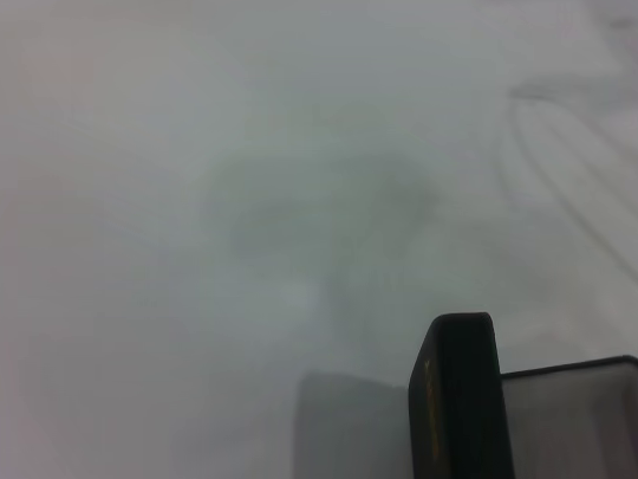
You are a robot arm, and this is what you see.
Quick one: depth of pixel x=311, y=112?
346 mm
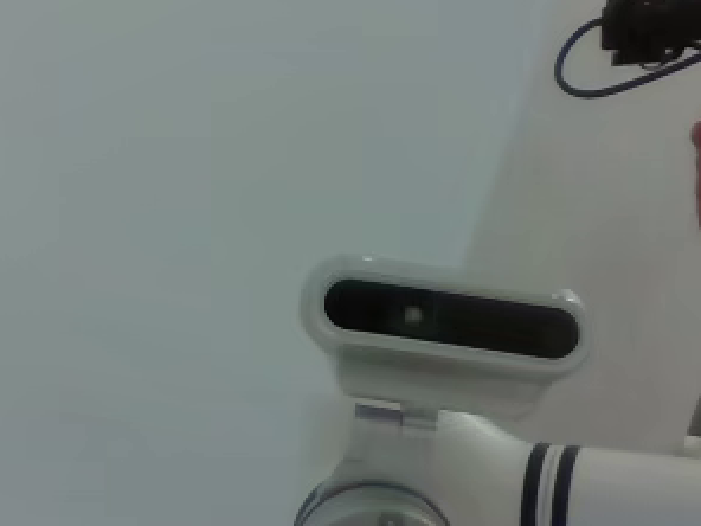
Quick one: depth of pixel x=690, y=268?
1917 mm
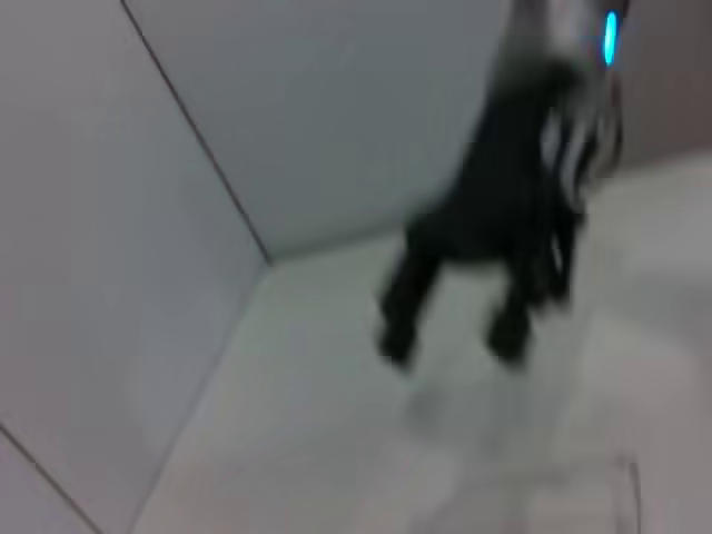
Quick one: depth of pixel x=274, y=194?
744 mm
